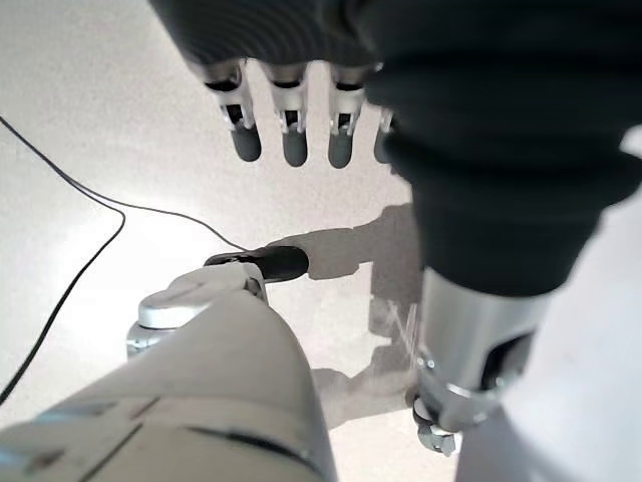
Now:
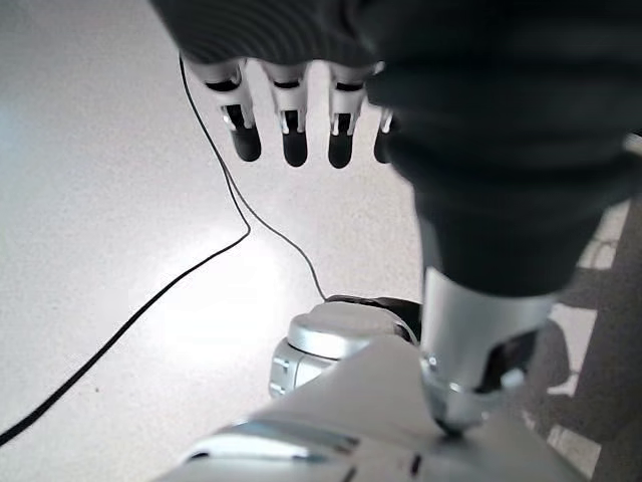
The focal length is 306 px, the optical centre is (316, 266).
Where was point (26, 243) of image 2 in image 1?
out of view
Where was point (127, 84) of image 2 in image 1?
out of view
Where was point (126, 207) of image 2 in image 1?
out of view
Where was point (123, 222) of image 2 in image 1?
out of view
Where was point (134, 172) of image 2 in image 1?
out of view
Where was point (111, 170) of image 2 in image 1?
out of view
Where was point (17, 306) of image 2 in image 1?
out of view
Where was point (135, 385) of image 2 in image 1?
[27, 404]
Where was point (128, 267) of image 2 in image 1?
out of view
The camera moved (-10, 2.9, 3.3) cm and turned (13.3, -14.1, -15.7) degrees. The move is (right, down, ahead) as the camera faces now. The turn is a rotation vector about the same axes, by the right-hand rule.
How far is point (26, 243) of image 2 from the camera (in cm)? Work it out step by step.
Same point in image 1: out of view, so can't triangulate
Depth by eye ≈ 65.4 cm
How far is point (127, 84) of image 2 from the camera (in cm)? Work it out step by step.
Same point in image 1: out of view, so can't triangulate
Depth by eye ≈ 72.1 cm
